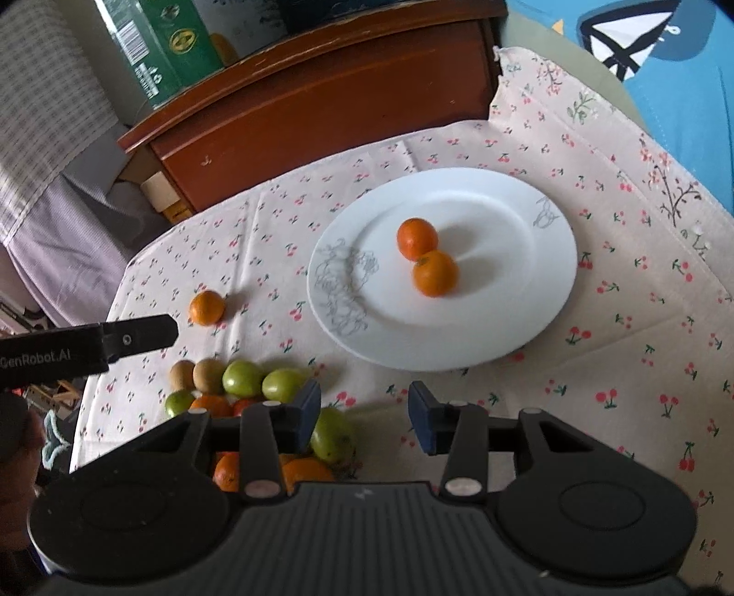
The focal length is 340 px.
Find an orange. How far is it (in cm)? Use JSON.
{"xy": [416, 234], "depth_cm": 23.5}
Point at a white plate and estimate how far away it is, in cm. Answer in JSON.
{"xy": [510, 243], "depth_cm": 23.7}
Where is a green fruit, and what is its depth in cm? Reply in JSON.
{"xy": [332, 439], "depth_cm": 17.2}
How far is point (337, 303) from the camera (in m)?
0.24
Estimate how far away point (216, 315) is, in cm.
28.5
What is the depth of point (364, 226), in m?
0.29
